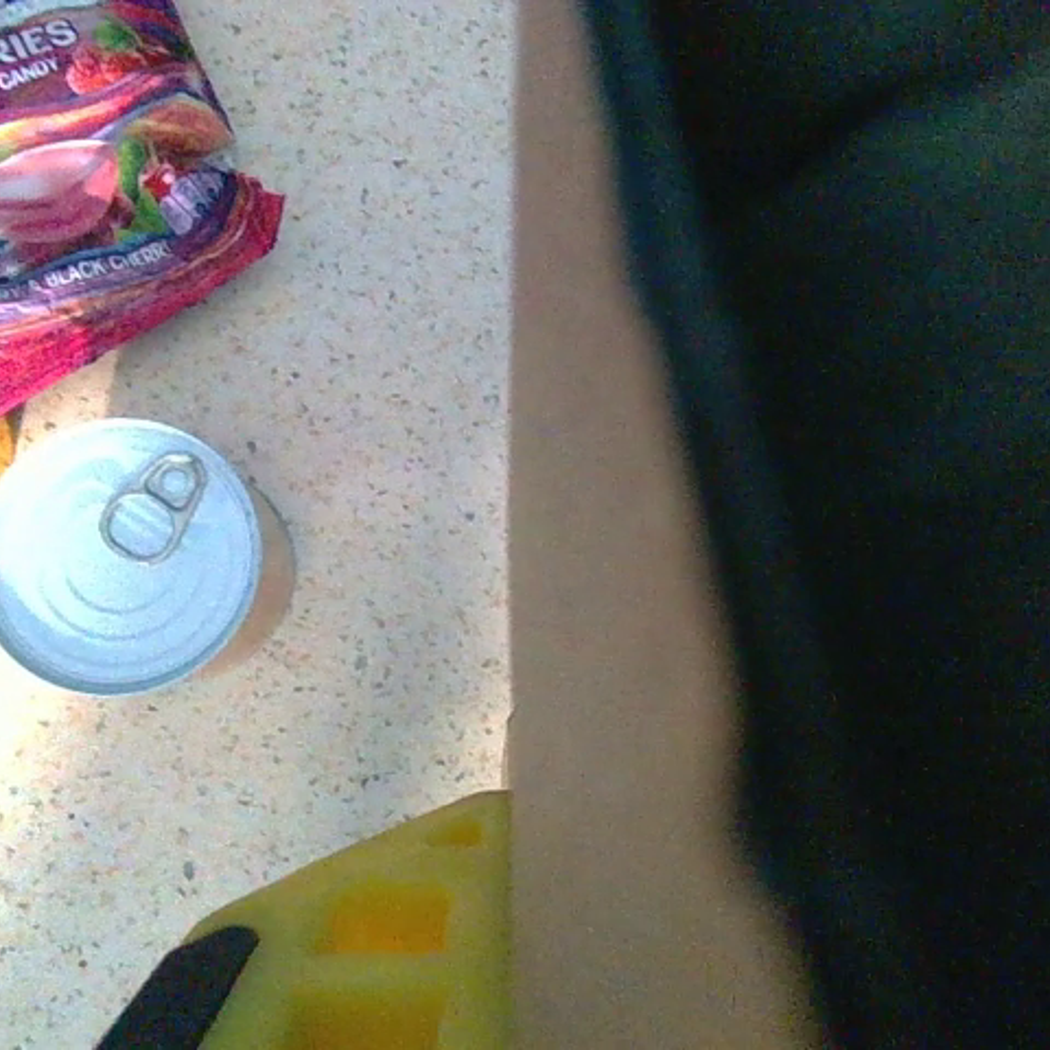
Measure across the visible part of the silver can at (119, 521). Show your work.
Real size ≈ 7.3 cm
Opposite edges: (91, 424), (166, 683)
Size in pixels = √((166 − 91)² + (683 − 424)²) = 270 px
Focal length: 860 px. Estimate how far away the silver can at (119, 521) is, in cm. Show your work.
Distance = focal length × real size ÷ size in pixels = 860 × 7.3 ÷ 270 = 23.3 cm
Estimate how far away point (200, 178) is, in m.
0.265
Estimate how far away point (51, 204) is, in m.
0.269
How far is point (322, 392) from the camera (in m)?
0.303
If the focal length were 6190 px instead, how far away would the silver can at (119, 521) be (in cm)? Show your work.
Distance = focal length × real size ÷ size in pixels = 6190 × 7.3 ÷ 270 = 167.4 cm
